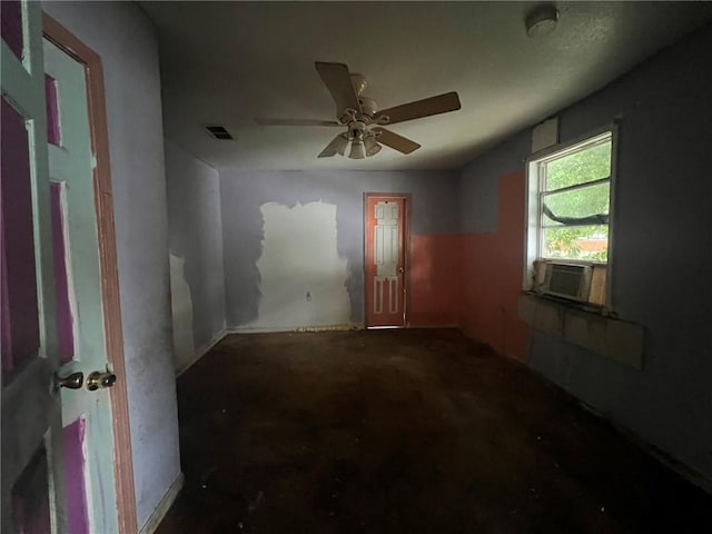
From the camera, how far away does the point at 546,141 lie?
2867 mm

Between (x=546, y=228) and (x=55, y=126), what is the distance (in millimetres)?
3465

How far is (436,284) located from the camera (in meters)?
4.95

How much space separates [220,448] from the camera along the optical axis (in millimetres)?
2082

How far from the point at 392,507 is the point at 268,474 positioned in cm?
72

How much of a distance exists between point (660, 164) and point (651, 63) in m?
0.60

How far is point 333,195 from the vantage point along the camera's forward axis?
15.6ft

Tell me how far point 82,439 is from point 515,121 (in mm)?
3560

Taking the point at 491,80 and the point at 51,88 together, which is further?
the point at 491,80

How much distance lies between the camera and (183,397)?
2.79m

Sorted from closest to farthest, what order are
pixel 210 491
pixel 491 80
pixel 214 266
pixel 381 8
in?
pixel 381 8
pixel 210 491
pixel 491 80
pixel 214 266

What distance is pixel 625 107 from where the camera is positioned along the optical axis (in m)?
2.14

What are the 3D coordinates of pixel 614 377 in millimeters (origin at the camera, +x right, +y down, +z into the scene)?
(1819, 778, 2273)

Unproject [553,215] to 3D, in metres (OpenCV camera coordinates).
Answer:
(1.82, -0.48, 2.98)

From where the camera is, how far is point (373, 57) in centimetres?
185

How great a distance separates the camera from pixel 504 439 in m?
2.14

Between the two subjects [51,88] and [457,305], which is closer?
[51,88]

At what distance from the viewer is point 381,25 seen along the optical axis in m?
1.58

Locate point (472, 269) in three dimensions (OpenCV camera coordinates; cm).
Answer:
(160, 4, 445)

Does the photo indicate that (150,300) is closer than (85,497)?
No

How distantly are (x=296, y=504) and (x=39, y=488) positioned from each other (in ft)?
4.25

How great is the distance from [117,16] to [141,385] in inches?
60.4

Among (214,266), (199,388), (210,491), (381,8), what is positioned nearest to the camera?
(381,8)
